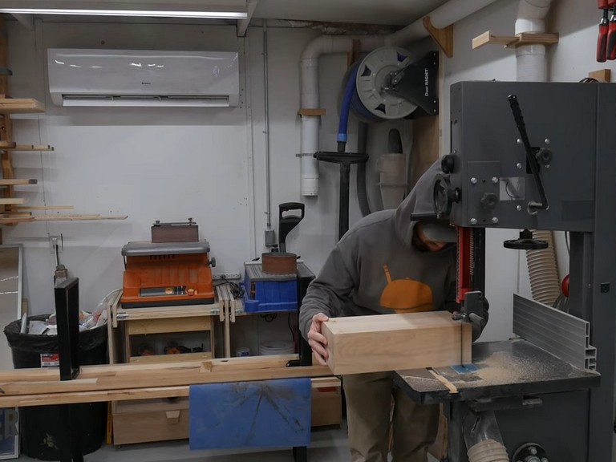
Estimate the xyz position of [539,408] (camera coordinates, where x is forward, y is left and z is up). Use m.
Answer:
(1.59, -0.62, -0.48)

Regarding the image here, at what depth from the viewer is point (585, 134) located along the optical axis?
5.05 feet

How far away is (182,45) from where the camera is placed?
157 inches

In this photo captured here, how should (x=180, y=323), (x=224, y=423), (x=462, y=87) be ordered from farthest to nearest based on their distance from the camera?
(x=180, y=323), (x=224, y=423), (x=462, y=87)

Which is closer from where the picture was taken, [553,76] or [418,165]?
[553,76]

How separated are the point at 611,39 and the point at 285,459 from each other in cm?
263

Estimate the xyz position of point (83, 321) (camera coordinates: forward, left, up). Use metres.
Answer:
(3.65, 1.33, -0.54)

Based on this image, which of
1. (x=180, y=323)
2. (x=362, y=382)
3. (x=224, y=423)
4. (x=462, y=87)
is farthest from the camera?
(x=180, y=323)

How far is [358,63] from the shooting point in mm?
3743

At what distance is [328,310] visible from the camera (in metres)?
2.07

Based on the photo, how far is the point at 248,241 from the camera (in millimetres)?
4168

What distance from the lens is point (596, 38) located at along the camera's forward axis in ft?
7.26

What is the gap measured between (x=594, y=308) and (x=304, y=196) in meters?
2.71

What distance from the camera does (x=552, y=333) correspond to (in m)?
1.73

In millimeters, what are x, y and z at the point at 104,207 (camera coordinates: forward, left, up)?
(3978, 1314, 153)

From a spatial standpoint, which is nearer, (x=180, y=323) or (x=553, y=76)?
(x=553, y=76)

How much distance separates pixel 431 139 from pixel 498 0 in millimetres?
997

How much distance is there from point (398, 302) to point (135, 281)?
1.94 meters

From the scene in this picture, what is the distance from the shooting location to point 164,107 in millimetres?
3954

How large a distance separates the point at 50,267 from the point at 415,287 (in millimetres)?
2750

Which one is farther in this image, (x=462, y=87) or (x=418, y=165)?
(x=418, y=165)

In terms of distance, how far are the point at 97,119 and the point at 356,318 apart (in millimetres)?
2711

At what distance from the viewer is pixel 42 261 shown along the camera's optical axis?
394cm
